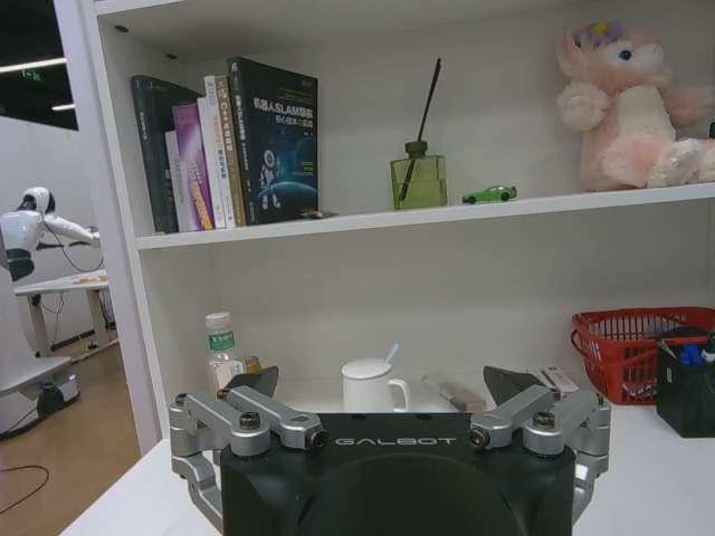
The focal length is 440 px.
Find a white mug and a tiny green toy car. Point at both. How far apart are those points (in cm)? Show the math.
White mug: at (369, 385), depth ~ 27.0 cm
Tiny green toy car: at (491, 195), depth ~ 26.5 cm
Difference across the image ~ 13.7 cm
Depth difference = 27.0 - 26.5 = 0.5 cm
Distance = sqrt(difference across the image**2 + depth difference**2) = sqrt(13.7**2 + 0.5**2) = 13.7 cm
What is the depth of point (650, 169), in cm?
23.1
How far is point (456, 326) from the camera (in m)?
0.349
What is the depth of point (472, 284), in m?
0.342
